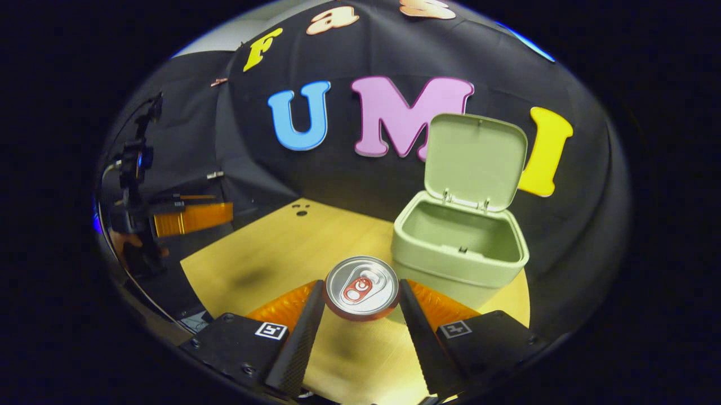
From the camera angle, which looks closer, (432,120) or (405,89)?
(432,120)

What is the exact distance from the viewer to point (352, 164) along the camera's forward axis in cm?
63.6

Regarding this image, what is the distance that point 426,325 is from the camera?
7.1 cm

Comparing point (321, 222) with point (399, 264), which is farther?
point (321, 222)

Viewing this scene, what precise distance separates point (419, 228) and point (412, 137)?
0.294m

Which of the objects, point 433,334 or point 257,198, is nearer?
point 433,334

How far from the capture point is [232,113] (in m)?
0.607

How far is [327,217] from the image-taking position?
80.2 cm

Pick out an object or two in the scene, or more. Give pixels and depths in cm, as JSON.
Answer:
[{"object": "pale green bin", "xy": [459, 264], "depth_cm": 18.1}, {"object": "red pop can", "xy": [361, 286], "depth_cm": 10.7}]

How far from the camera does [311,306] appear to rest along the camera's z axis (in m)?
0.094

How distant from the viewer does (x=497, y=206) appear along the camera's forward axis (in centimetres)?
29.5

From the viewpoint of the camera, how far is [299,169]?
2.524ft

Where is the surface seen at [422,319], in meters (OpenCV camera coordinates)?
(0.034, 0.070, 0.079)

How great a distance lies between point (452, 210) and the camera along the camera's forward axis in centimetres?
35.4

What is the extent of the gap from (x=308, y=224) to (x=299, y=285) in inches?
13.88

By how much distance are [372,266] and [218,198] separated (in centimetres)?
99.7

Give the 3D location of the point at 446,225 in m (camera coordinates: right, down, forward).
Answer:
(0.202, 0.044, 0.391)

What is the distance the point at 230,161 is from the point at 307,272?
75.7cm
